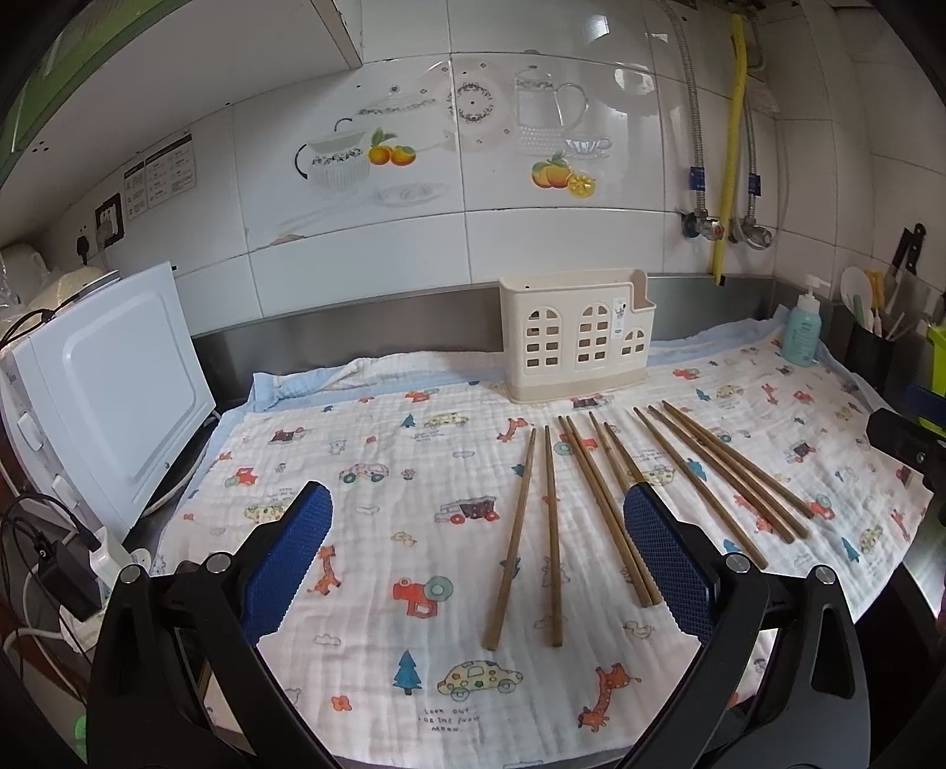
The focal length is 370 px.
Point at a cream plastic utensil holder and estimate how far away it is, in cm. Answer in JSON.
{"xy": [576, 332], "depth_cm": 40.0}
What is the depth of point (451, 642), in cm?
19.4
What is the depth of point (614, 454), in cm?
34.0
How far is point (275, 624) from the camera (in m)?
0.06
